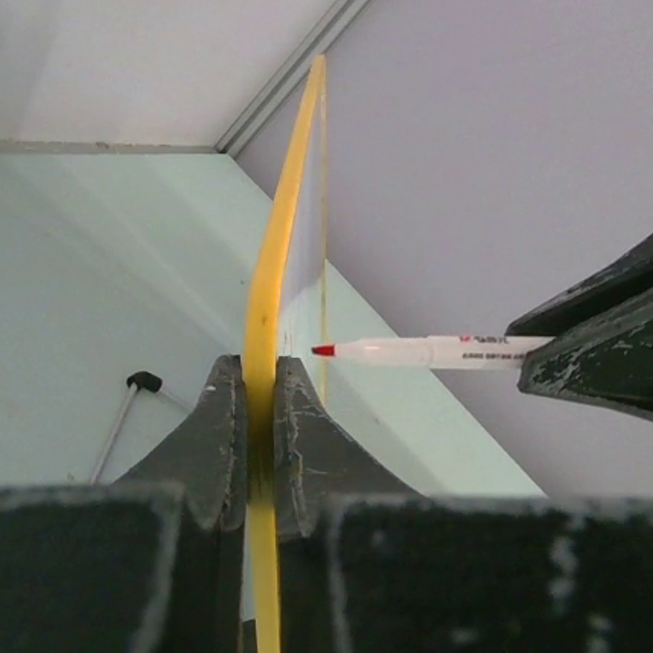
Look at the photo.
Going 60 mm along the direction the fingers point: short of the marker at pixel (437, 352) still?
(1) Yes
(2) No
(2) No

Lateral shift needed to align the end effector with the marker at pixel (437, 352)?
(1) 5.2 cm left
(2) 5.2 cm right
(2) 5.2 cm right

